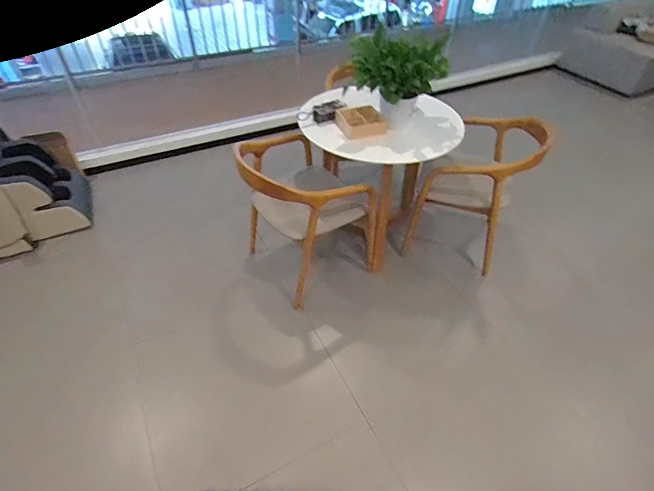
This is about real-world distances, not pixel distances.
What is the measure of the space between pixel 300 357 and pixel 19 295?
5.400ft

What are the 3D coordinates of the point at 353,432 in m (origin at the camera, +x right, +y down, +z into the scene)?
(0.106, 0.766, 1.548)

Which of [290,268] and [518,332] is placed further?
[290,268]

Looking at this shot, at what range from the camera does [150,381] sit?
5.922 feet

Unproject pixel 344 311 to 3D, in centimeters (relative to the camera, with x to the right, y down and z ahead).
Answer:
(9.9, 37.6, 216.8)

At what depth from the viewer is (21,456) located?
155.7cm

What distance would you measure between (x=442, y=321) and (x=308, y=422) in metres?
0.791

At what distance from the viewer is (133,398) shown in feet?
5.684

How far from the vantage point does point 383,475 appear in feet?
4.729

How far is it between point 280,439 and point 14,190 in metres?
1.890

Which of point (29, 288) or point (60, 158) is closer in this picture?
point (29, 288)

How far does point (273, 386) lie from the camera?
1714 millimetres

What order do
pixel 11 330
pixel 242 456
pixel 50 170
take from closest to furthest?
pixel 242 456 → pixel 11 330 → pixel 50 170

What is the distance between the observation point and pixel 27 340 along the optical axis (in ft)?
6.473

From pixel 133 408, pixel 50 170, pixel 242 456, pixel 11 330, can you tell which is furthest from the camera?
pixel 50 170

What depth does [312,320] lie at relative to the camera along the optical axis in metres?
1.937

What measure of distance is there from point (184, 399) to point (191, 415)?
0.325 ft

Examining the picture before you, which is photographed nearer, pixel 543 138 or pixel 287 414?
pixel 287 414

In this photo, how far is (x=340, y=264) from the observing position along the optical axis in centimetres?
217.9

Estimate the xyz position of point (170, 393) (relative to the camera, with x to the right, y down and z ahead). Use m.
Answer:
(-0.710, 0.673, 1.720)

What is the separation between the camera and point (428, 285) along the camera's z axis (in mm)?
2113

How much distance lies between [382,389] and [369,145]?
3.462 feet

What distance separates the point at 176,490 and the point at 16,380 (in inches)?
42.44
